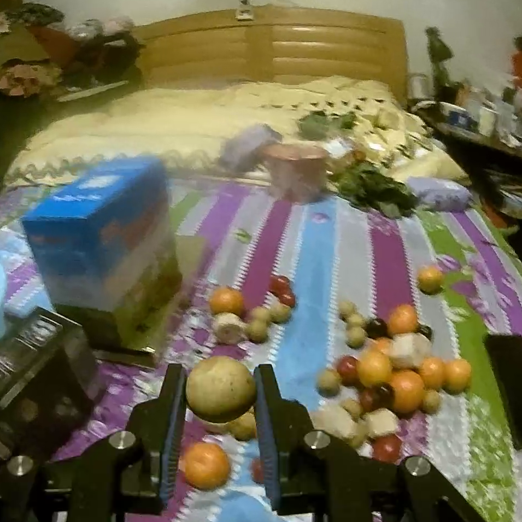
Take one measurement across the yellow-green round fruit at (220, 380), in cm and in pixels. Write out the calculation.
Physical size ~ 2.3 cm
Opposite edges: (220, 356), (220, 423)
Size in the image = 423 - 356 = 67 px
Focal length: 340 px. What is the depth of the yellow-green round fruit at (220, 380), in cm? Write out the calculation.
Distance from the camera = focal length * physical size / size in the image = 340 * 2.3 / 67 = 11.7 cm
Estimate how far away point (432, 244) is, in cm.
48.5
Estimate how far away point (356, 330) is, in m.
0.360
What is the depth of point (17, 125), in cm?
118.0
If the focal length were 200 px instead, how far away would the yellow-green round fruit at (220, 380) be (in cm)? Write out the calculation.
Distance from the camera = focal length * physical size / size in the image = 200 * 2.3 / 67 = 6.9 cm
